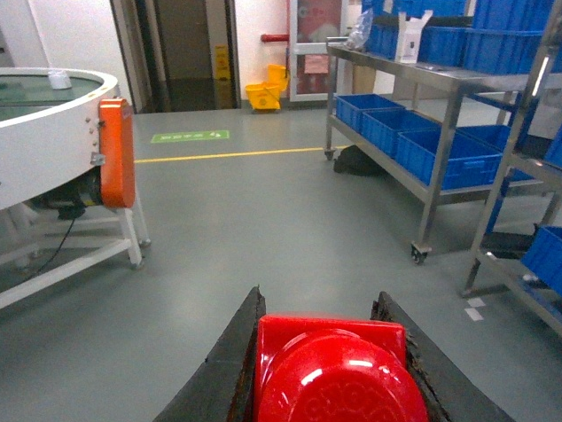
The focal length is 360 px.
Along the camera's viewing axis, pixel (488, 300) is 5 feet out.
Measured from the camera, pixel (370, 143) sits behind pixel (386, 340) by 7 feet.
From the lens, pixel (395, 175) is about 6 feet away.
The depth of pixel (127, 175) exceeds that of the glossy red block near (338, 371) by 5 feet.
